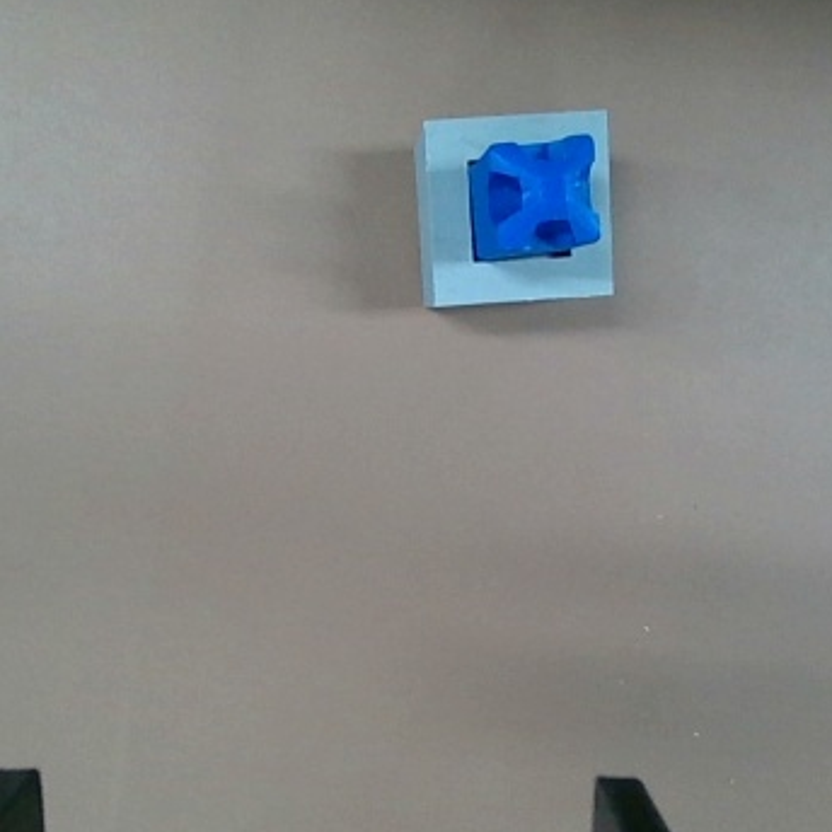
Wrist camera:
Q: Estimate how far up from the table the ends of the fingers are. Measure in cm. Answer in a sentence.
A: The fingertips are 39.9 cm off the table.
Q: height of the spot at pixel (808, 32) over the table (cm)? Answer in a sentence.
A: The spot at pixel (808, 32) is 0.0 cm above the table.
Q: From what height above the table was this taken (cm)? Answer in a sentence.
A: The lens's height over the table is 54.6 cm.
